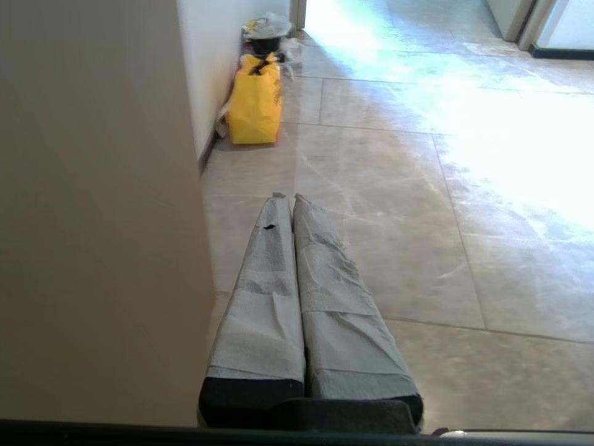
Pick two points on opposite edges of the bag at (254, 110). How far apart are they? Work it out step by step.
True span ≈ 29.5 cm
Edge pixels: (254, 57), (254, 143)
Apparent span = 143 − 57 = 86 px
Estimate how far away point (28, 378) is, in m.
0.21
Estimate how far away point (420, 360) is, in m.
0.84
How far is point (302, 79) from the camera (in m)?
1.80
